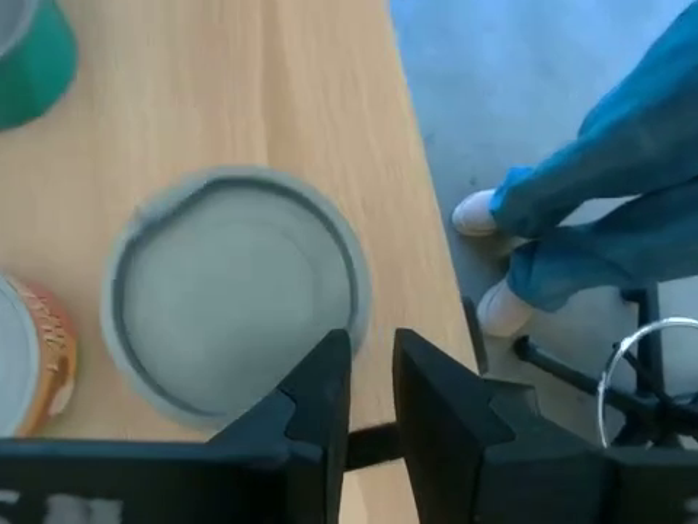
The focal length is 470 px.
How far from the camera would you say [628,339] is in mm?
1030

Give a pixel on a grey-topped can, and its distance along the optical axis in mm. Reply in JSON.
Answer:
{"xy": [236, 312], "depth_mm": 162}

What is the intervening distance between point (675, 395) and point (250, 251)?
51.61 inches

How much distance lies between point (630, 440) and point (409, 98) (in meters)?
1.15

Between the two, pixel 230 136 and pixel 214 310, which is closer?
pixel 214 310

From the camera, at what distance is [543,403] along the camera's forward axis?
3.669 ft

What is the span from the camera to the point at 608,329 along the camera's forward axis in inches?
46.66

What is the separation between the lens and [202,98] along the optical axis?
18.3 centimetres

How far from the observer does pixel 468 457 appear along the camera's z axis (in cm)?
6.3

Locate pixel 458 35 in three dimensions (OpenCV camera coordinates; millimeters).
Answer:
(287, -596, 1257)

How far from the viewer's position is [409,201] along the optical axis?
0.19 metres

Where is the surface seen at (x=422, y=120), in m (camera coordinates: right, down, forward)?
(0.180, -0.352, 1.184)

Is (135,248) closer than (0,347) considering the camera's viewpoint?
No

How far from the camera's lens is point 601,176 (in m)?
0.75

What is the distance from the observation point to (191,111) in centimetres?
18.1

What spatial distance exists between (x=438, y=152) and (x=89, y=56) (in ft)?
3.50

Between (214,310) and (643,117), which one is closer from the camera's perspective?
(214,310)

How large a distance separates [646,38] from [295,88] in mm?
1582
